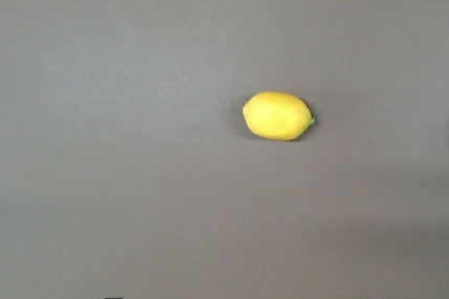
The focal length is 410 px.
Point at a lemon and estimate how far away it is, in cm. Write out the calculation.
Location: (276, 115)
Edge pixels: (244, 116), (311, 116)
Apparent size = 311 - 244 = 67 px
Actual size ≈ 8.7 cm
Depth = focal length · actual size / apparent size = 410 · 8.7 / 67 = 53.2 cm
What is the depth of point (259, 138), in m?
0.572
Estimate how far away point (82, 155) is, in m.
0.587
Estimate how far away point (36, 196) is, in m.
0.598
